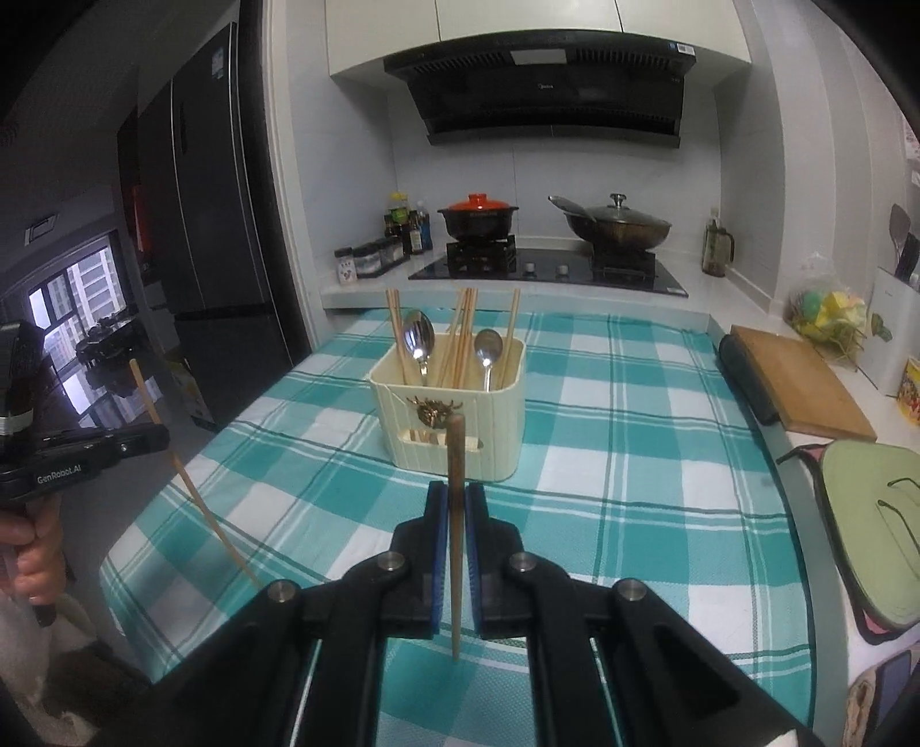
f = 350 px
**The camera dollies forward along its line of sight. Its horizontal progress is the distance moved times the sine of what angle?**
60 deg

